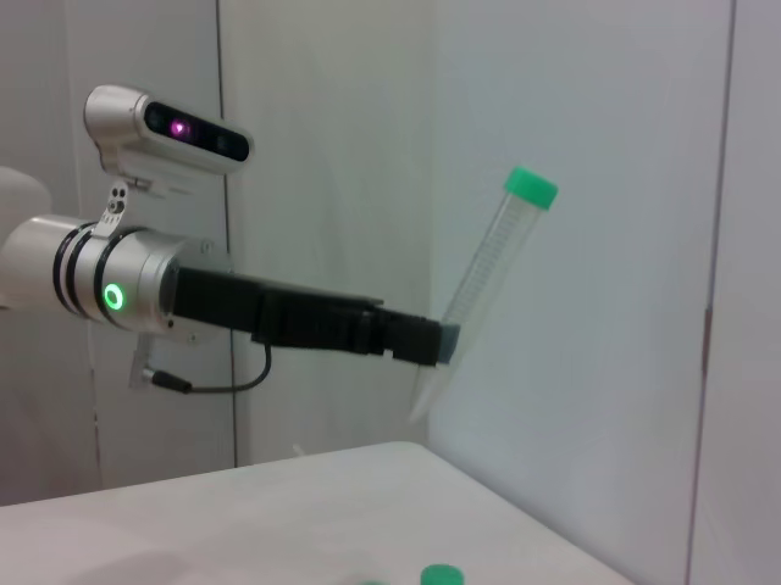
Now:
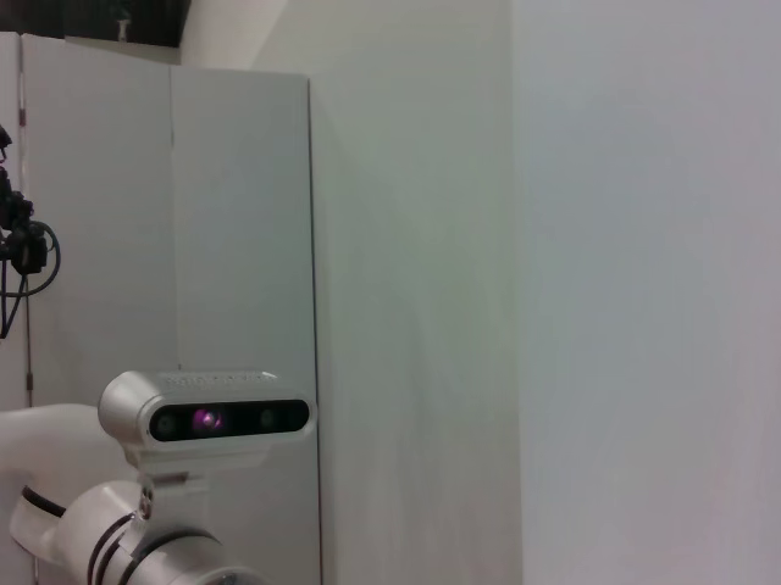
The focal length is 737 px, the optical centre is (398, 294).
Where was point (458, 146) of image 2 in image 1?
out of view
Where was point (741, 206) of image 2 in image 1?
[646, 35]
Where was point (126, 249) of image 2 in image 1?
[16, 91]
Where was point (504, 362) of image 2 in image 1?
[417, 209]
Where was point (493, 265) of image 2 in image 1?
[408, 112]
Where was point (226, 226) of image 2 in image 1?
[125, 70]
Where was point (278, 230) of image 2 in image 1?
[183, 78]
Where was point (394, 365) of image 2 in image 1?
[308, 217]
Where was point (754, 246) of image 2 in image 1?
[655, 74]
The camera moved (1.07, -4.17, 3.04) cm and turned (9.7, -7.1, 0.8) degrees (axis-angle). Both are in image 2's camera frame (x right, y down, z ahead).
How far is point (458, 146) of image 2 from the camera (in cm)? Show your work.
Match in image 1: out of view, so can't triangulate
Depth ≈ 123.4 cm
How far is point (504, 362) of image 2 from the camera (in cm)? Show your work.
Match in image 1: (417, 209)
Lens distortion: small
Without the rotation = (417, 209) rotated by (-9.7, 7.1, -0.8) degrees = (509, 333)
Disparity in y = 333 − 362 = -29 px
Pixels from centre = 333 − 294 = 39 px
Depth = (focal length × move down − pixels from centre × move ahead) / disparity = (737 × (-4.17) − 39 × 3.04) / (-29) = (-3073.29 − 118.56) / (-29) = -3191.85 / (-29) = 110.1 cm
